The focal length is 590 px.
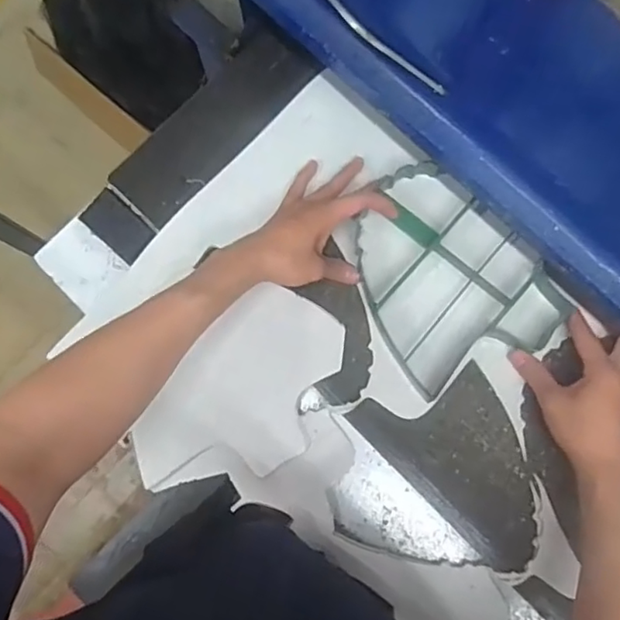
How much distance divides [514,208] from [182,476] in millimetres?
387

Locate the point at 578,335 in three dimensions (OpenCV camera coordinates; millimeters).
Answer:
(250, 23, 550)

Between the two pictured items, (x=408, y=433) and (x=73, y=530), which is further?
(x=73, y=530)

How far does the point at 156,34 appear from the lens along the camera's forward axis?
1.351 m

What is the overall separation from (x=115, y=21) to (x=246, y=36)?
2.639ft

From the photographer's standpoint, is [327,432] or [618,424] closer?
[618,424]

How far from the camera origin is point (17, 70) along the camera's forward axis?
1726 millimetres

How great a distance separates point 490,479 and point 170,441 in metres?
0.312

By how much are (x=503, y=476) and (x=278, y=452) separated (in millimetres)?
217

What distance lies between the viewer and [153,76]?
1.410 m

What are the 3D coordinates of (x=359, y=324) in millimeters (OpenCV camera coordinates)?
(49, 14, 592)

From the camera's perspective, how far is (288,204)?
59.9 centimetres

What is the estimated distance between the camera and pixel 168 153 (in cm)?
64.6

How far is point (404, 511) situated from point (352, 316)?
202 millimetres

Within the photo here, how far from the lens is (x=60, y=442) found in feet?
1.288

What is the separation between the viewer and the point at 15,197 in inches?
69.93

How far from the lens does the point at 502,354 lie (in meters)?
0.577

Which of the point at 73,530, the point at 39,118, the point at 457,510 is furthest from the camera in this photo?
the point at 39,118

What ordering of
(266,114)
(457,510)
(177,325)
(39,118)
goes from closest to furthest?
(177,325) → (457,510) → (266,114) → (39,118)

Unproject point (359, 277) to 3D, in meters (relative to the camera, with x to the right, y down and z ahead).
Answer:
(0.049, -0.033, 0.588)

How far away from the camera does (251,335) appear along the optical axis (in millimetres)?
589

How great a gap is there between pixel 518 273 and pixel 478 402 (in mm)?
131

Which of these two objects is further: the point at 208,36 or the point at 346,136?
the point at 208,36
